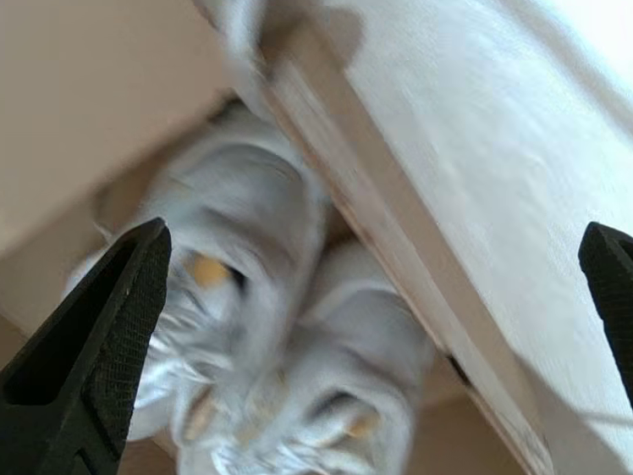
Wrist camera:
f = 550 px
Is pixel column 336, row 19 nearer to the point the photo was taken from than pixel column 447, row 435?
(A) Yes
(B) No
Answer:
(A)
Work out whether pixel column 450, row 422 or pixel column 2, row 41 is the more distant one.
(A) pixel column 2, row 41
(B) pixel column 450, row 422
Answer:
(B)
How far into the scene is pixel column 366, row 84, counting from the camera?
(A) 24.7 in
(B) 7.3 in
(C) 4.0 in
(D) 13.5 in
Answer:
(D)
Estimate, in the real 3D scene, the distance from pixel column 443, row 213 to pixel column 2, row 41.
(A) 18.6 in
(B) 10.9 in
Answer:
(B)
